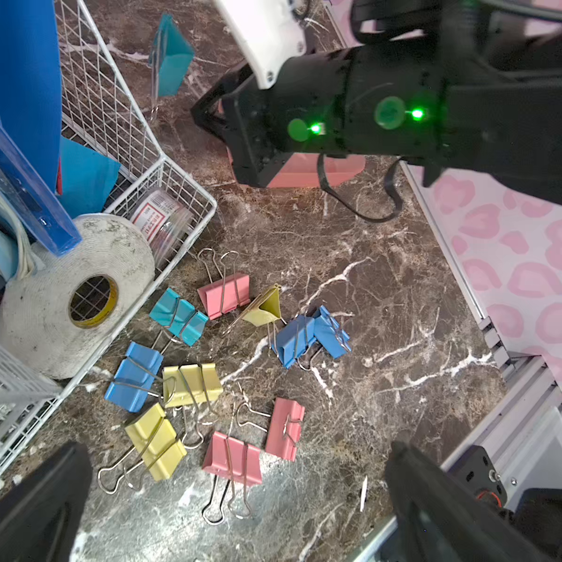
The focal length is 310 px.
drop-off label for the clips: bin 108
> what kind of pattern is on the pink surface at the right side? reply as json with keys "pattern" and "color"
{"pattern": "blotchy spots", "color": "darker pink on light pink"}
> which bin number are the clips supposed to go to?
the clips should go to bin 108.
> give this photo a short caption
robot arm above scattered binder clips
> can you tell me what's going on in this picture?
a robot arm with green lights reaches over a dark marbled surface scattered with colorful binder clips, next to a white wire basket holding a roll of tape and other items.
> Find the true width of the loose binder clips at [193, 384]. Report lengths in centimeters. Roughly is fine.
approximately 5 cm
